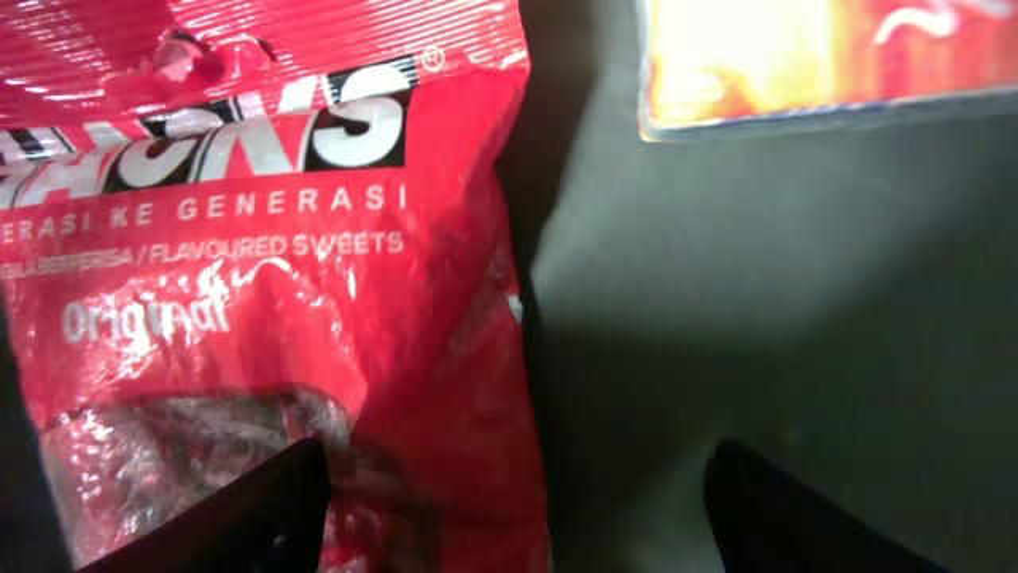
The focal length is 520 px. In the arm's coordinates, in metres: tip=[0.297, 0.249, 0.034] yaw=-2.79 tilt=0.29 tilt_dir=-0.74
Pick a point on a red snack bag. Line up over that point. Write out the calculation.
Red snack bag: pixel (260, 276)
Where the gripper would land: (508, 470)
Error right in the picture ≈ -0.037 m
Error up in the picture ≈ 0.037 m
Picture right, in the arm's axes = (cos(yaw), sin(yaw)) = (cos(-2.79), sin(-2.79)) = (-0.939, -0.344)
Picture up, in the arm's axes = (-sin(yaw), cos(yaw)) = (0.344, -0.939)
Move = error right × picture right + error up × picture up = -0.037 × (-0.939, -0.344) + 0.037 × (0.344, -0.939) = (0.047, -0.022) m
New position = tip + move = (0.297, 0.249) + (0.047, -0.022) = (0.344, 0.227) m
Length of the move = √(0.047² + (-0.022)²) = 0.052 m
Lined up before moving (within 0.02 m)? 0.052 ≥ 0.02, so no
